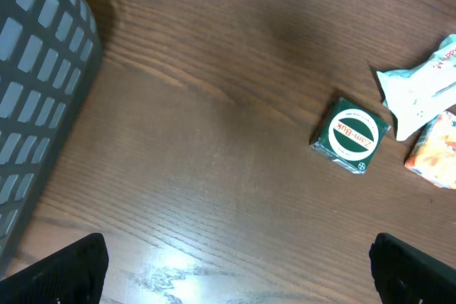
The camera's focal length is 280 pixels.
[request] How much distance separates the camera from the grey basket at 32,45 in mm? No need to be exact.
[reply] ~192 millimeters
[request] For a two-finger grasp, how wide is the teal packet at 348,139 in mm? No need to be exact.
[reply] ~62 millimeters
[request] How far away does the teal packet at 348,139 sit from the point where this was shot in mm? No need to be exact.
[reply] ~296 millimeters
